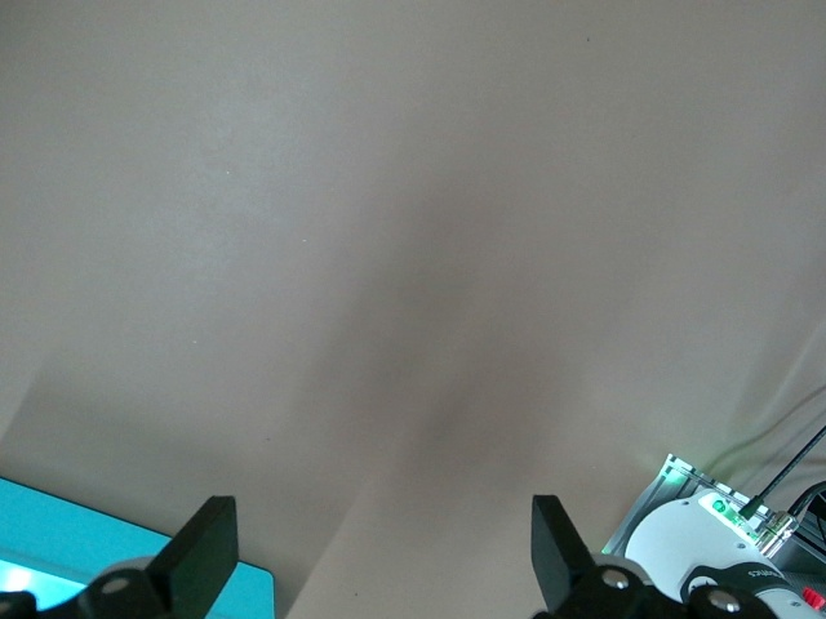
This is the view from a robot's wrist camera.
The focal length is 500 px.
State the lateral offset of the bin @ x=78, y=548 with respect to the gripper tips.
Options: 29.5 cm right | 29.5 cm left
29.5 cm left
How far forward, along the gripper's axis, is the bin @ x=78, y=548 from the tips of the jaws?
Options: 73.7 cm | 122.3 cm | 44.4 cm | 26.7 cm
26.7 cm
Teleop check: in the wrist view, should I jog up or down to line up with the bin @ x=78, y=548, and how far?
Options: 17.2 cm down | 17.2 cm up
17.2 cm down
